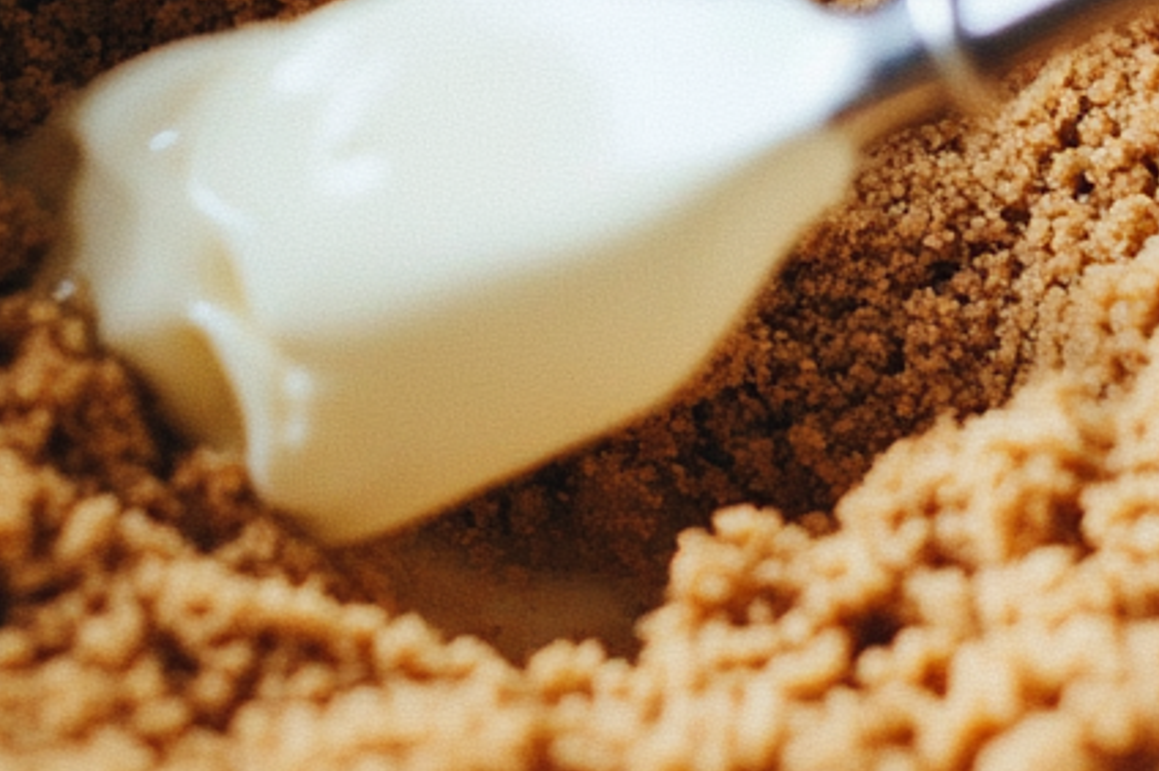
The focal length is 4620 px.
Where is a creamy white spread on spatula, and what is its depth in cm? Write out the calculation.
Position in the image: (449, 220)
Edges: (97, 307), (846, 129)
Size in pixels = sqrt((846 - 97)^2 + (307 - 129)^2) = 770 px
Actual size: about 6.0 cm
Distance from the camera = focal length * actual size / size in pixels = 4620 * 6.0 / 770 = 36.0 cm
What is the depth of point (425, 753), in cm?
33.5
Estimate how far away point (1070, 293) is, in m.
0.375
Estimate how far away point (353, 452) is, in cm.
36.2
